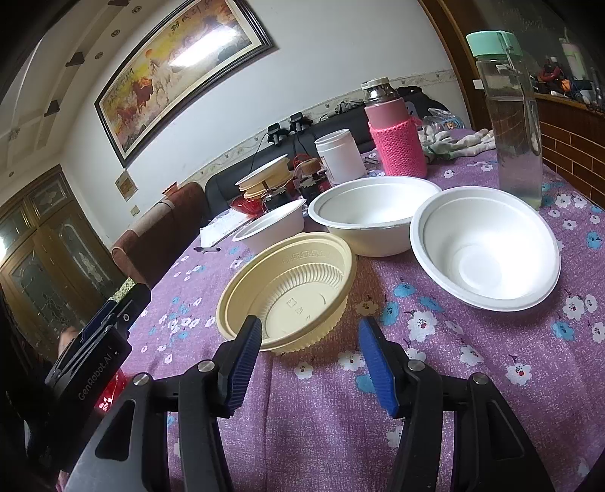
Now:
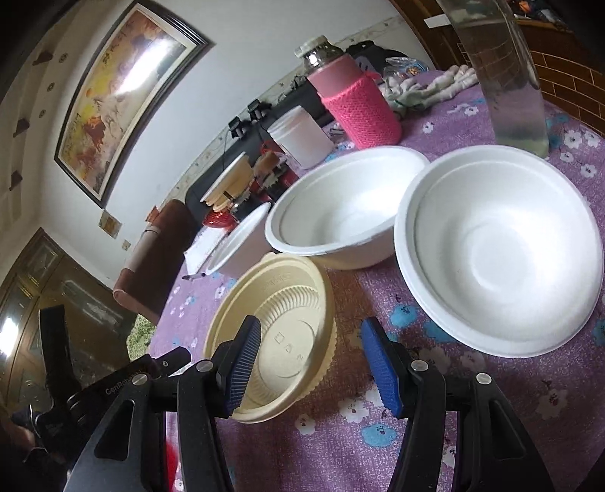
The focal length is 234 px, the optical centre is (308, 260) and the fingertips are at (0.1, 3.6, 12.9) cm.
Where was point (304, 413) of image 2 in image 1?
[304, 361]
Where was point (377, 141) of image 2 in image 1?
[406, 174]
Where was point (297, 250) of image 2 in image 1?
[338, 223]
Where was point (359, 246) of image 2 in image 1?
[384, 230]
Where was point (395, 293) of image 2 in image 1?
[400, 276]
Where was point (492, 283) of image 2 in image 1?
[474, 282]
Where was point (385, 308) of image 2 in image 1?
[391, 284]
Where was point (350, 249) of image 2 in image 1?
[377, 231]
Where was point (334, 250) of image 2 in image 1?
[366, 228]
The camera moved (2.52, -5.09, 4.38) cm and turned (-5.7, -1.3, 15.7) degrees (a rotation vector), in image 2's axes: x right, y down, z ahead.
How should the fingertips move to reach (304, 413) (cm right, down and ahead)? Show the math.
In image 1: (304, 361)
Lens distortion: too large to triangulate
Depth by eye ≈ 15.0 cm
Right of the camera ≈ -0.3 cm
Down from the camera ≈ 11.5 cm
Offset = (right, down, depth) − fingertips = (-0.3, 11.5, 15.0) − (0.1, 3.6, 12.9) = (-0.4, 7.9, 2.1) cm
Between the fingers? no
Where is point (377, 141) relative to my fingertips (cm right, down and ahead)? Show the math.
In image 1: (406, 174)
Lens distortion: large, but it mostly cancels out here
Corrected for the turn = (406, 174) rotated by (5.7, 1.3, -15.7) degrees = (385, 120)
Disparity in y = 120 − 141 = -21 px
Pixels from centre = 120 − 260 = -140 px
Depth = (focal length × move down − pixels from centre × move ahead) / disparity = (234 × (-5.09) − (-140) × 4.38) / (-21) = (-1191.06 − (-613.2)) / (-21) = -577.86 / (-21) = 27.5 cm
Right of the camera ≈ 9.3 cm
Down from the camera ≈ -16.0 cm
Offset = (right, down, depth) − fingertips = (9.3, -16.0, 27.5) − (0.1, 3.6, 12.9) = (9.2, -19.6, 14.6) cm
Between the fingers? no
